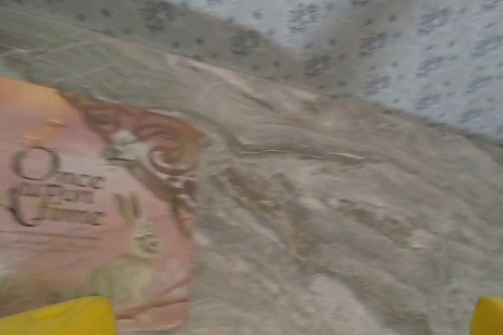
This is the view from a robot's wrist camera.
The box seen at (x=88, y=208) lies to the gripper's left.
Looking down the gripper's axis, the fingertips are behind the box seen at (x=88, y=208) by 14 cm.
